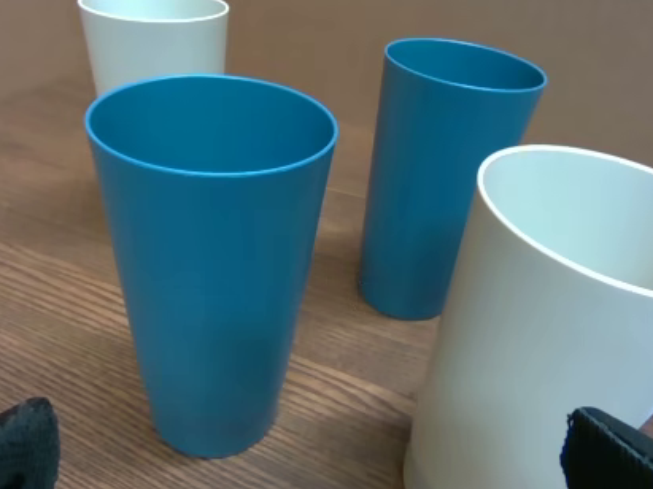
What's the light blue cup at (213, 143)'s width? Reply in plain English. Answer: Around 74 mm across.
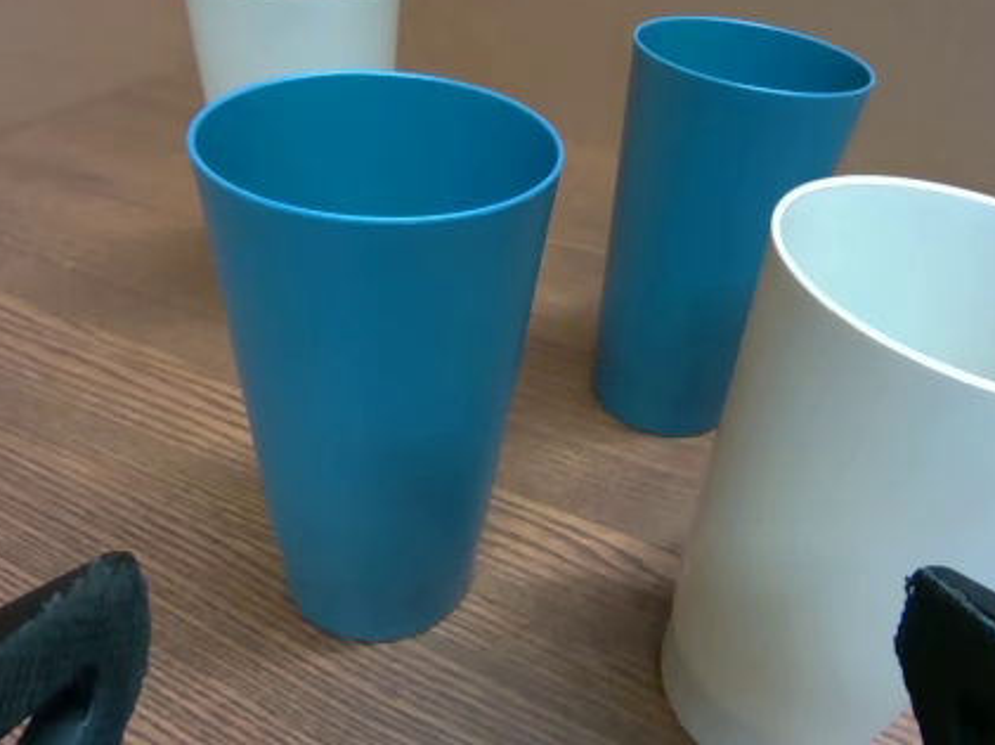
What's the blue cup at (379, 173)'s width? Reply in plain English. Answer: Around 74 mm across.
